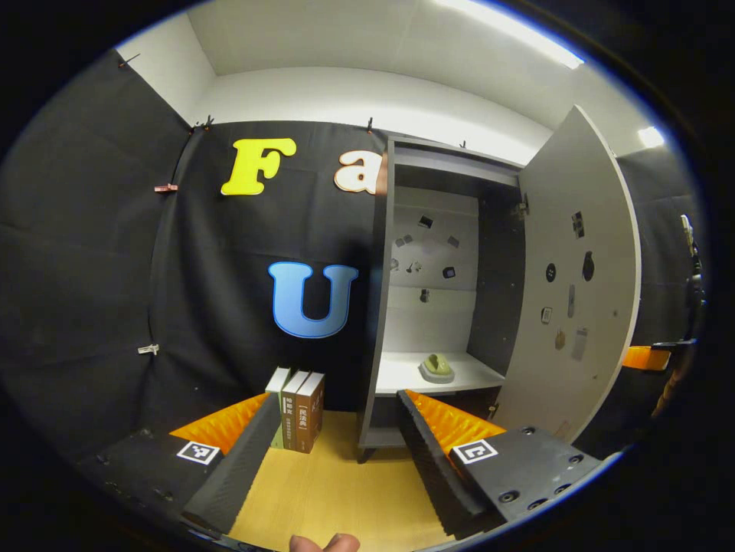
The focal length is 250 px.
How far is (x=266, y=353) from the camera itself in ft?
2.77

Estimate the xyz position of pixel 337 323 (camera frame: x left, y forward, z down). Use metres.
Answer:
(0.111, 0.899, 0.205)

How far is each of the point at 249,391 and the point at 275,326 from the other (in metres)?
0.35

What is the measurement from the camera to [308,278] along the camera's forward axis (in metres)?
0.89

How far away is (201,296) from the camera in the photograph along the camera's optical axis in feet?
2.49

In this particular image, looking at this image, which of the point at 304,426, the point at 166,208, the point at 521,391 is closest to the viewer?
the point at 521,391

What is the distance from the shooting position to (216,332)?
77.9cm

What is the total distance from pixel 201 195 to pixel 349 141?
68.5 cm

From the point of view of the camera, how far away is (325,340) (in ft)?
2.92

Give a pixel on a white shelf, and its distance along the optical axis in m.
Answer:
(400, 376), 0.581 m

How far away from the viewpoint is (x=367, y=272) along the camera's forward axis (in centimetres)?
92.3

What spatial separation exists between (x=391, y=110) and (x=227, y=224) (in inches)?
40.38

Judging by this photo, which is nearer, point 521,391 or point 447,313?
point 521,391

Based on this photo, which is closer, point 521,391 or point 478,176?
point 521,391

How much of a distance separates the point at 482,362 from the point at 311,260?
28.66 inches

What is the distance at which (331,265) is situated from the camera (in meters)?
0.91

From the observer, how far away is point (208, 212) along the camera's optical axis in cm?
77.3

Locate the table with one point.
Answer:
(338, 491)

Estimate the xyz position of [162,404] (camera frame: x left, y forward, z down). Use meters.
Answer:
(0.806, 0.592, 0.600)
